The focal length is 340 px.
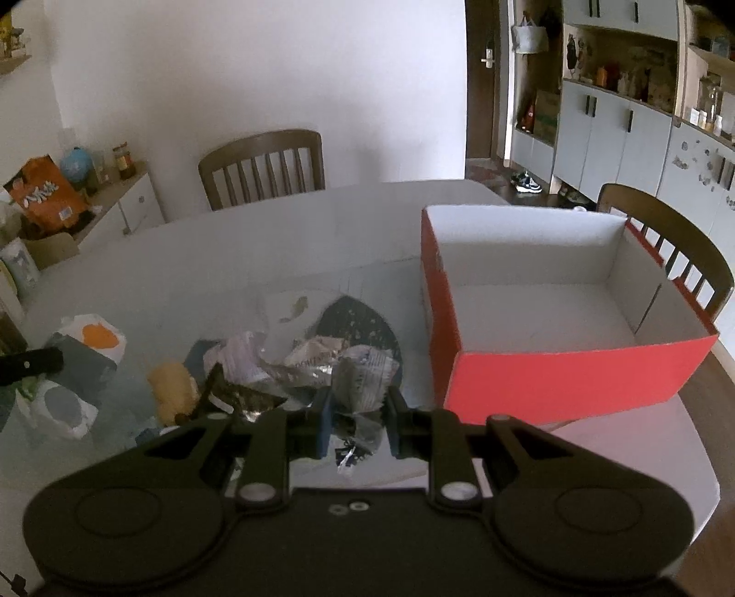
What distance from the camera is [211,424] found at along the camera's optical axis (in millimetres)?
85

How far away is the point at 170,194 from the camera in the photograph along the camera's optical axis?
119.6cm

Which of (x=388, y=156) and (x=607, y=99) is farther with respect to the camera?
(x=607, y=99)

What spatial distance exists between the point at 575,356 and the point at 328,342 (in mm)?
209

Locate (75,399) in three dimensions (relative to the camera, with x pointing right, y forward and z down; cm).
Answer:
(-22.8, 19.9, 6.7)

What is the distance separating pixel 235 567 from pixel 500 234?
1.327ft

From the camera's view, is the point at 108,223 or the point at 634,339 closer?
the point at 634,339

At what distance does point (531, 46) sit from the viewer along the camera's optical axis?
192.5 cm

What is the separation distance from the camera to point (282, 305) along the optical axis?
1.410ft

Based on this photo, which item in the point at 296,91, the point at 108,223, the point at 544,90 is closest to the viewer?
the point at 108,223

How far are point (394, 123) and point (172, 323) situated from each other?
3.790 ft

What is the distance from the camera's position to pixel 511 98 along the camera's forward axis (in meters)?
2.38

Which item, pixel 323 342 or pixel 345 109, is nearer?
pixel 323 342

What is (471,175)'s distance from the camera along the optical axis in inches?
105.72

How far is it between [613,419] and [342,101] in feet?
4.18

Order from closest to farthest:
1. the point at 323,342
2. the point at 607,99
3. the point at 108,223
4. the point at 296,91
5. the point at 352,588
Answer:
the point at 352,588 → the point at 323,342 → the point at 108,223 → the point at 296,91 → the point at 607,99

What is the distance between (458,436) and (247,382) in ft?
0.81

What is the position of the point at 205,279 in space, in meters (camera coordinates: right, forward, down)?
(-0.237, 0.489, -0.056)

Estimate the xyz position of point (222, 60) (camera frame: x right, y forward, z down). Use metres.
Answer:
(-0.489, 0.899, -0.909)

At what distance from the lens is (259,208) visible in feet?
2.15

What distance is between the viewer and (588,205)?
6.691 feet

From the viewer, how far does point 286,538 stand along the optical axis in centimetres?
4.5

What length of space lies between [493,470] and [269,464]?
0.06 metres
